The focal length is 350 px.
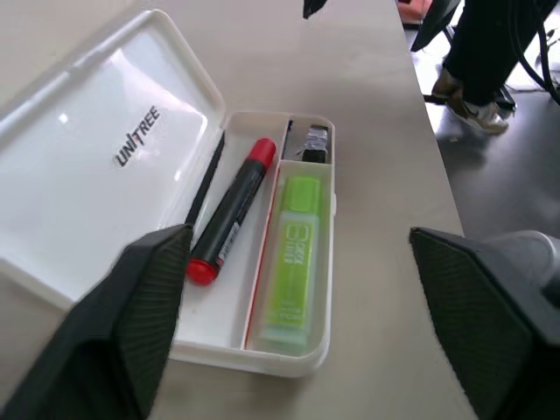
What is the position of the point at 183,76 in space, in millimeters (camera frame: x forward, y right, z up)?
(245, -69, 97)

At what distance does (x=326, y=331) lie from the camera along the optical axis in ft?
0.596

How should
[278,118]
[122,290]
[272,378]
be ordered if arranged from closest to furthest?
[122,290] < [272,378] < [278,118]

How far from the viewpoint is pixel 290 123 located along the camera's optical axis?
29.8 cm

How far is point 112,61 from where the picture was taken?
0.191 m

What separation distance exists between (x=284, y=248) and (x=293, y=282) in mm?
23

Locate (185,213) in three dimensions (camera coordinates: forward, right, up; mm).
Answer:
(226, -62, -2)

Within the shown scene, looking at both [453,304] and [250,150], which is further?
[250,150]

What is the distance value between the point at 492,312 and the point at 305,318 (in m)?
0.131

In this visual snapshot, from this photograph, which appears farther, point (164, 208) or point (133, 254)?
point (164, 208)

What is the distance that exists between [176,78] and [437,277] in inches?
8.59

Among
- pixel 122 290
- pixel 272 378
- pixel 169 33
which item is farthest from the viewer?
pixel 169 33

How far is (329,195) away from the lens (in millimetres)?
239

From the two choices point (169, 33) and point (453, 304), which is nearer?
point (453, 304)

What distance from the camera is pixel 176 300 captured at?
0.086 m

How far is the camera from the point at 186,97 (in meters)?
0.245

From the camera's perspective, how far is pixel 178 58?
243mm

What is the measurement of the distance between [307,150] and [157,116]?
0.112 m

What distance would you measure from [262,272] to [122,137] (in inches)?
4.40

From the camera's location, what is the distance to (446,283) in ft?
0.270

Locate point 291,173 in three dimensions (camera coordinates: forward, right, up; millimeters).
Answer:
(250, 9, 27)

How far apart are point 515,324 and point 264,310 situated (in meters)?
0.145

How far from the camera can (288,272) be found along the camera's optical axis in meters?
0.203
